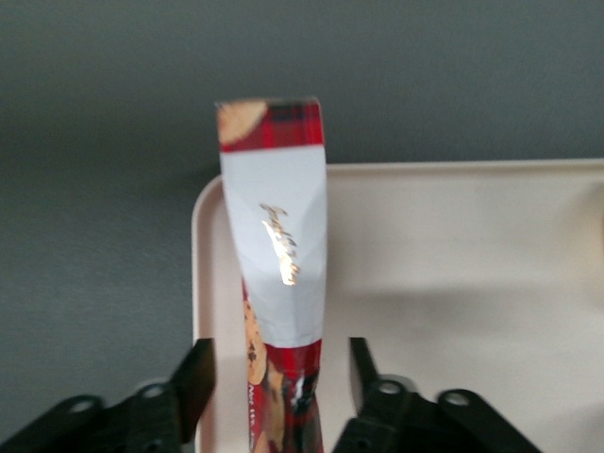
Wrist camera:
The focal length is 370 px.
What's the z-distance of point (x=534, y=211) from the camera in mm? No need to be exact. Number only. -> 243
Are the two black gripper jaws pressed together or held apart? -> The two gripper jaws are held apart.
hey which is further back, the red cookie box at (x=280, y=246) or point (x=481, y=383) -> point (x=481, y=383)
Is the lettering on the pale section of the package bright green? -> No, it is gold.
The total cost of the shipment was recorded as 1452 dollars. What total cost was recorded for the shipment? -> The recorded total cost of the shipment was 1452 dollars.
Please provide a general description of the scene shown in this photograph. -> A narrow package with red plaid ends, a pale middle section and pictures of cookies is seen in front of a light-coloured tray with rounded corners. The tray rests on a dark grey-green surface. Two black gripper jaws are visible along the lower edge of the photograph.
